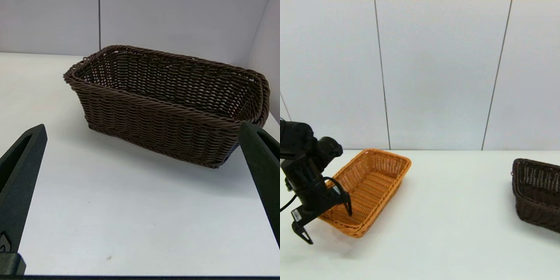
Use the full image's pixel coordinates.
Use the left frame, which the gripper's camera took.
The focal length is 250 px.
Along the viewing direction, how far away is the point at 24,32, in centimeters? It's 68.1 cm away.
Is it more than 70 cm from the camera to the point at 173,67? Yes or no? No.
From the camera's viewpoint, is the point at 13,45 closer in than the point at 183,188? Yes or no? No.
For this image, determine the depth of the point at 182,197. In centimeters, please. Around 37.0 cm.
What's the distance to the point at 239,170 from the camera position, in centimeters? Maybe 43.4 cm.
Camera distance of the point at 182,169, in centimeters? Roughly 41.4 cm from the viewpoint.
